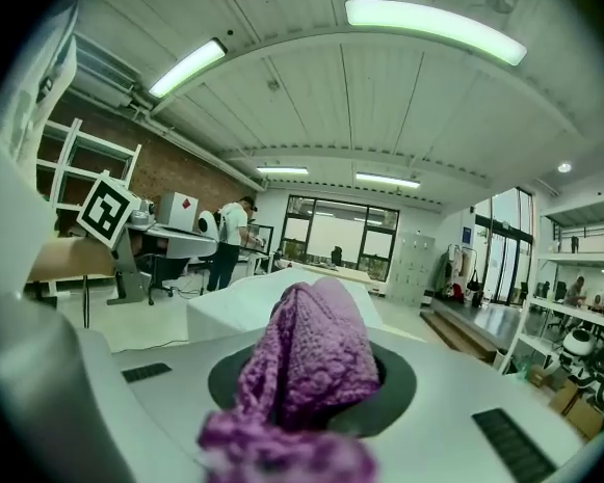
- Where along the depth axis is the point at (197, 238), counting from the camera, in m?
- Maybe 0.22 m.
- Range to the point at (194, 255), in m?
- Roughly 0.21 m.
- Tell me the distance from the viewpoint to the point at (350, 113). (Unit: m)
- Estimated at 1.70 m.
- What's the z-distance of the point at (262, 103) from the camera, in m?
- It's 1.81 m away.
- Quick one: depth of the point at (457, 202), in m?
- Close to 2.78 m.
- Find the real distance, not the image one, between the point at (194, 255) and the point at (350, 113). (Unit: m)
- It's about 2.42 m.
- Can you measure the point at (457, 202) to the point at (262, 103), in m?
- I'd say 4.64 m.
